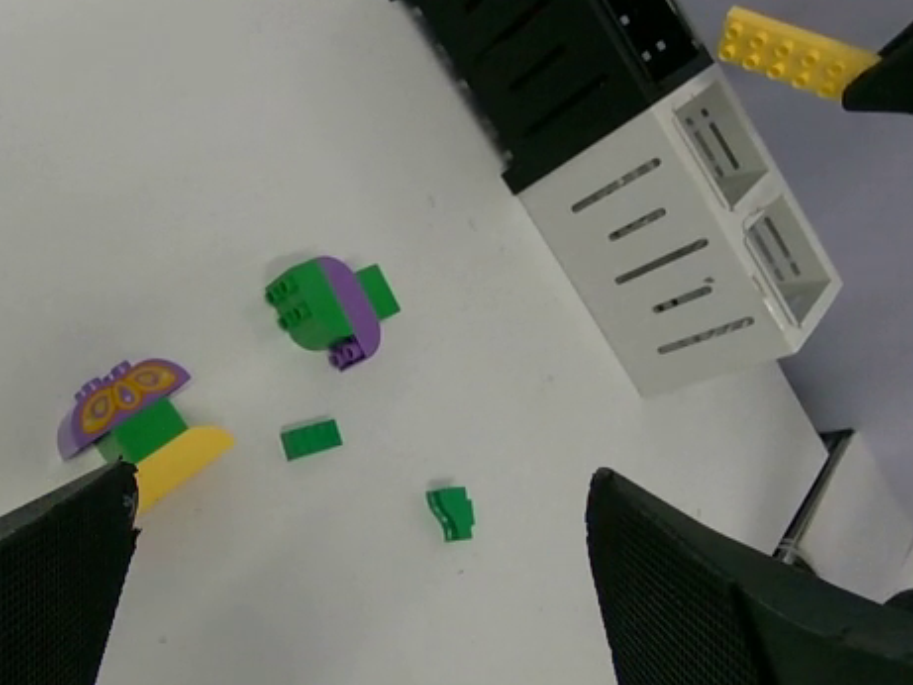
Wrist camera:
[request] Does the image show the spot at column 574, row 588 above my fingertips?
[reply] No
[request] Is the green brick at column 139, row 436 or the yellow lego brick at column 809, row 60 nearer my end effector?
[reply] The green brick
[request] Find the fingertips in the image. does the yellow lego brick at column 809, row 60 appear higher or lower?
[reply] Higher
